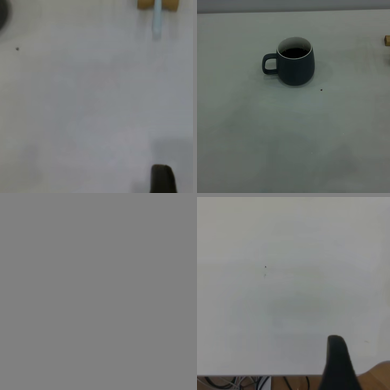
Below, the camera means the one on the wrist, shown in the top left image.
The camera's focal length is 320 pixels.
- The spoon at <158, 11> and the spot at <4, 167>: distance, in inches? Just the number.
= 12.4
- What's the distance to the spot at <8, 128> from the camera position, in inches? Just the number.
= 19.0
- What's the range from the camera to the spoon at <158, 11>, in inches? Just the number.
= 17.5
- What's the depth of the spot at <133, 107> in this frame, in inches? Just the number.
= 18.3
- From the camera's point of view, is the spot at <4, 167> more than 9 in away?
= yes
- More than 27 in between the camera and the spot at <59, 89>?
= no
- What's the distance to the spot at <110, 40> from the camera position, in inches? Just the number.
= 19.2
